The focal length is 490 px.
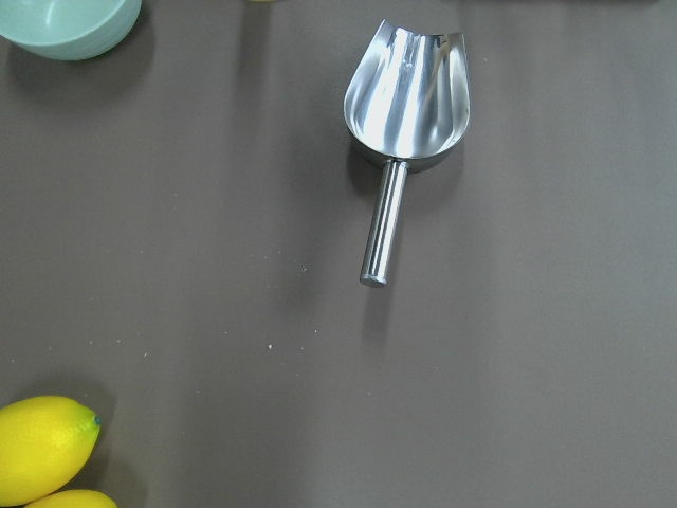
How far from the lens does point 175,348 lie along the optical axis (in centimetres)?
38.1

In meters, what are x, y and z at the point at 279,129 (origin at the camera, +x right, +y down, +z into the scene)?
(-0.051, -0.105, 0.418)

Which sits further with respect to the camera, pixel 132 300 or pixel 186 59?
pixel 186 59

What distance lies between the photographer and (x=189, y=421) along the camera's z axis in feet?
1.21

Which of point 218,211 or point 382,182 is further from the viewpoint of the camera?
point 218,211

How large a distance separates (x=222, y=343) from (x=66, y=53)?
0.27m

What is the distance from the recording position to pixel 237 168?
0.41 meters

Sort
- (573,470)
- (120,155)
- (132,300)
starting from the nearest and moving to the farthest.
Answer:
(573,470) → (132,300) → (120,155)

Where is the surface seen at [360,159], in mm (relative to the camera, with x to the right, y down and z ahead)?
(17, -78, 410)

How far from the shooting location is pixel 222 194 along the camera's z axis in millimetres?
407

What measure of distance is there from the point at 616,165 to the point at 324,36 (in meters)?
0.27

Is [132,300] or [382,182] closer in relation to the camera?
[382,182]

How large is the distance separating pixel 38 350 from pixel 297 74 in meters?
0.31

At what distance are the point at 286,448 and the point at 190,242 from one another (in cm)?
17.7

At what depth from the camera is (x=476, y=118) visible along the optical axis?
1.357ft

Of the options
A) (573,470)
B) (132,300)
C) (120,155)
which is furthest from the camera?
(120,155)

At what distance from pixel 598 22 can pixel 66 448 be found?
0.54 m

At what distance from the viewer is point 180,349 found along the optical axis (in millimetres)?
380

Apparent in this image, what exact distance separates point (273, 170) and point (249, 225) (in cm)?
5.1

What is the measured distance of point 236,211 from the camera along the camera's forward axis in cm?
40.4

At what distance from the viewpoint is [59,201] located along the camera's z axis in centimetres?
41.1

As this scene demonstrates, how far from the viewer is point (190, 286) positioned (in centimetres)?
39.1

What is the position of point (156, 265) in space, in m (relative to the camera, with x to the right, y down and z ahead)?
(-0.149, 0.010, 0.396)
